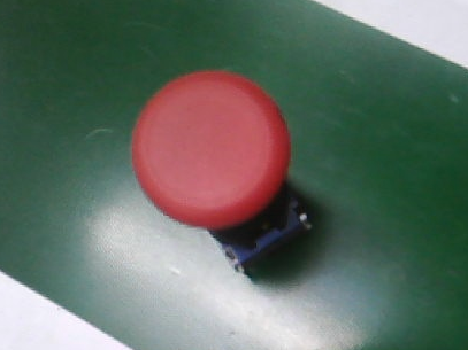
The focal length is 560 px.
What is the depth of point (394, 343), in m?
0.19
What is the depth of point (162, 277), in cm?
20.1
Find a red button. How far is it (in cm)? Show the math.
Pixel: (211, 135)
Opposite edges: (156, 94), (267, 205)
Size in pixels = √((267 - 156)² + (205 - 94)²) = 157 px
True size ≈ 3.7 cm
Distance = focal length × true size / size in pixels = 560 × 3.7 / 157 = 13.2 cm
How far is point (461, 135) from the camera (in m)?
0.20
